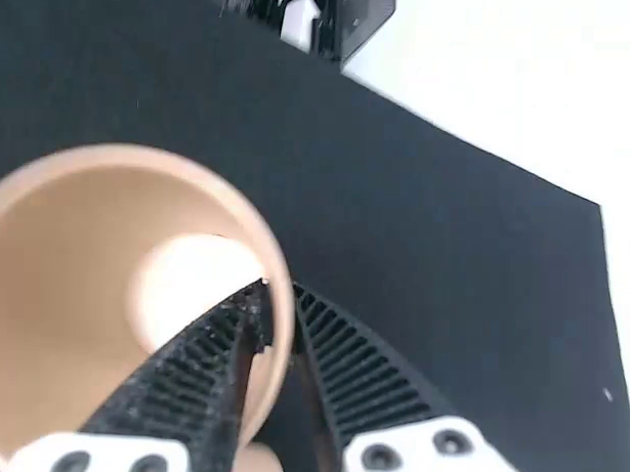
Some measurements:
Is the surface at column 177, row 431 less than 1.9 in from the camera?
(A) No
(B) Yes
A
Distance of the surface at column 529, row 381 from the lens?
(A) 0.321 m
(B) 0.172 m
A
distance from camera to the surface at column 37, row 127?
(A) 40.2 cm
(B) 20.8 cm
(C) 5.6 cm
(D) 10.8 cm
B
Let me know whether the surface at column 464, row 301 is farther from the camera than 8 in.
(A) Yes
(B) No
A
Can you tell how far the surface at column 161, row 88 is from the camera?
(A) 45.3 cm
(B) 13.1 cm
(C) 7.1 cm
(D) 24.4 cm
D
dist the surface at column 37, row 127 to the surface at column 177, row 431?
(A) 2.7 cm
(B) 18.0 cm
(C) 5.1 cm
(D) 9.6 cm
B
